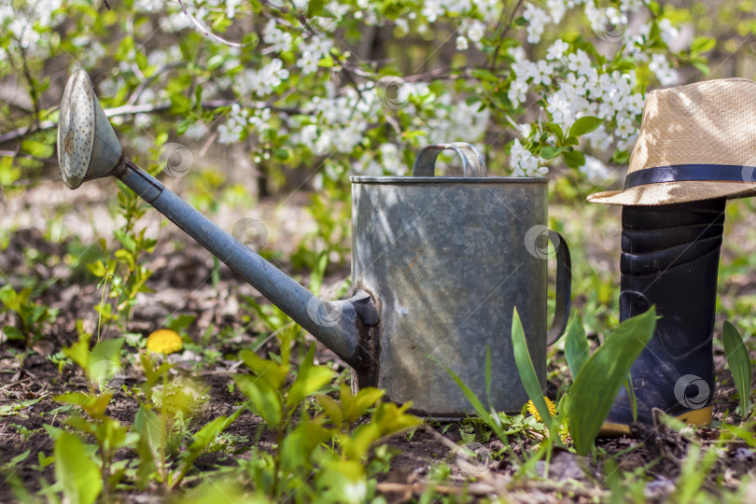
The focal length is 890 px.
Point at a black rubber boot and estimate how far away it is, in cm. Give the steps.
Location: (680, 307)
Opposite edges: (651, 425), (677, 204)
Size in pixels = sqrt((677 - 651)^2 + (425 - 204)^2) = 223 px
Real size ≈ 26.1 cm
Distance = focal length * real size / size in pixels = 890 * 26.1 / 223 = 104.2 cm
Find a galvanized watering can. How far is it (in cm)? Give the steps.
Location: (398, 268)
Opposite edges: (58, 145), (562, 331)
Size in pixels = sqrt((562 - 58)^2 + (331 - 145)^2) = 537 px
Real size ≈ 65.7 cm
Distance = focal length * real size / size in pixels = 890 * 65.7 / 537 = 108.9 cm
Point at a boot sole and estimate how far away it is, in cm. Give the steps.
Location: (683, 417)
Opposite edges: (598, 432), (711, 414)
Size in pixels = sqrt((711 - 598)^2 + (432 - 414)^2) = 114 px
Real size ≈ 13.4 cm
Distance = focal length * real size / size in pixels = 890 * 13.4 / 114 = 104.6 cm
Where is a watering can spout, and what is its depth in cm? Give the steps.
Location: (276, 286)
Opposite edges: (61, 118), (371, 356)
Size in pixels = sqrt((371 - 61)^2 + (356 - 118)^2) = 391 px
Real size ≈ 45.9 cm
Distance = focal length * real size / size in pixels = 890 * 45.9 / 391 = 104.5 cm
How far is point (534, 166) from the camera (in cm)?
121.2
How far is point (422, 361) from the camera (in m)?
1.095
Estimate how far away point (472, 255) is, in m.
1.082
